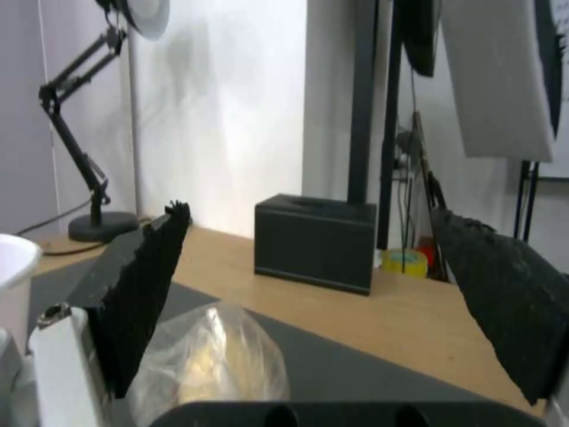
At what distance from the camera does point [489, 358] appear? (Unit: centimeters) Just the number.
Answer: 35.4
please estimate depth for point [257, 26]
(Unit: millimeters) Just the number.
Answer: 622
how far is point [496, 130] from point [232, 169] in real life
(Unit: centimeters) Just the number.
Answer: 133.0
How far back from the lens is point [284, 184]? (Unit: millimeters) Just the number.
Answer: 640
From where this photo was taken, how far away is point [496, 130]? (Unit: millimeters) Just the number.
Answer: 1365
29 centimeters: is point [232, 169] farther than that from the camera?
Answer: yes
